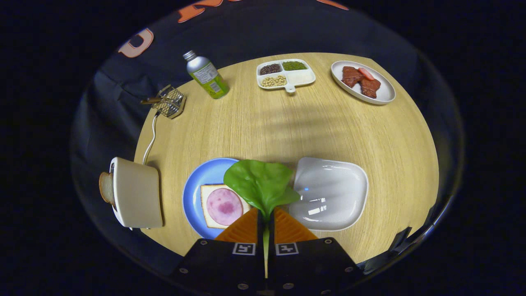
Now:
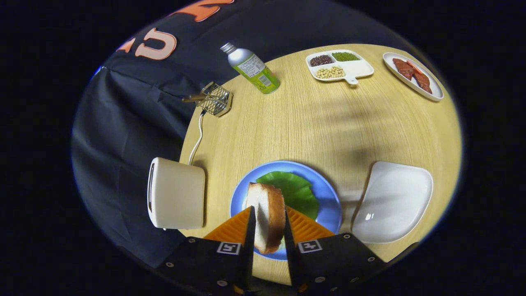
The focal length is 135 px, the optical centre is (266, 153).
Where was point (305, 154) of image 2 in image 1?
[243, 152]
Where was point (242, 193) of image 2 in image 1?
[192, 191]
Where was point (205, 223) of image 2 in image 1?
[164, 222]
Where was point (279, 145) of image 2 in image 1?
[222, 145]
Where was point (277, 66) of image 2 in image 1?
[230, 73]
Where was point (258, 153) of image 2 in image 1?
[204, 153]
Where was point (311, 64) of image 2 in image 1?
[260, 72]
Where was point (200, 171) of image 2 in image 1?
[154, 171]
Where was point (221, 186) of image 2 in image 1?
[173, 184]
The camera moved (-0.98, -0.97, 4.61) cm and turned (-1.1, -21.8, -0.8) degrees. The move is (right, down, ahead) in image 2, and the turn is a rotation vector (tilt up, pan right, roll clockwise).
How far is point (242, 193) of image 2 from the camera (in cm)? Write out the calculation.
Same point in image 1: (192, 191)
Lens distortion: too large to triangulate
Estimated depth ≈ 25.2 cm
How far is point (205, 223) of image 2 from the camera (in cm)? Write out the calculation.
Same point in image 1: (164, 222)
Lens distortion: too large to triangulate
Estimated depth ≈ 32.1 cm
